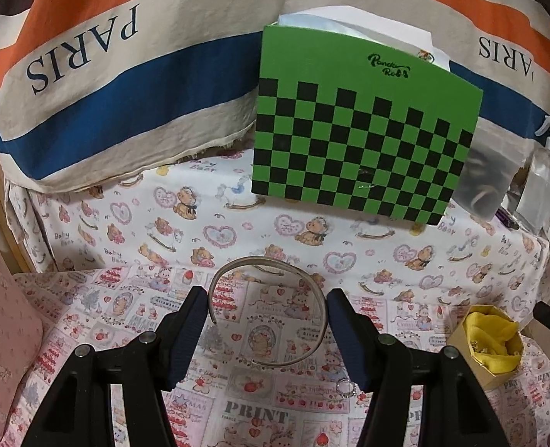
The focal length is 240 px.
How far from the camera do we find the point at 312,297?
10.70 inches

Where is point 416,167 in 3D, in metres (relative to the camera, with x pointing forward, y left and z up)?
(0.159, -0.111, 0.044)

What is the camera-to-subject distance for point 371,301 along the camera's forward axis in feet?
0.887

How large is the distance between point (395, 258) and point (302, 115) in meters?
0.184

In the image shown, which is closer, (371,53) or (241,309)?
(371,53)

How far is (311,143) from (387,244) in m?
0.140

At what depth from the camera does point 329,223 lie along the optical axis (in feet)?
0.737

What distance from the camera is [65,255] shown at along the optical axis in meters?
0.291

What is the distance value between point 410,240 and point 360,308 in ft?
0.335

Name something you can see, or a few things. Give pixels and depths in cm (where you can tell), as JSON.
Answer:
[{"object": "green checkered box", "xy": [363, 126], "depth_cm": 14.9}, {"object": "hexagonal cardboard box", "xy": [495, 377]}, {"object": "small ring", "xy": [345, 388]}, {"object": "silver open cuff bangle", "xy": [266, 261]}]

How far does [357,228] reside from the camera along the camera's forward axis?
22.5 cm

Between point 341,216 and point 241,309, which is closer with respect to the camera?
point 341,216

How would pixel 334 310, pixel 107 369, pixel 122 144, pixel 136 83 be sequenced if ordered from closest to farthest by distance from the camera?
pixel 107 369, pixel 334 310, pixel 136 83, pixel 122 144

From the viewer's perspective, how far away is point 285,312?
25.6 centimetres

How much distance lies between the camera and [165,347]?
6.4 cm

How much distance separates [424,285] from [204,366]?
27.5 centimetres

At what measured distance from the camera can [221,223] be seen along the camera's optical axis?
24.0 centimetres

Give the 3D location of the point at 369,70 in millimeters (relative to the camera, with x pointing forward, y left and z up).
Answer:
(125, -64, 102)
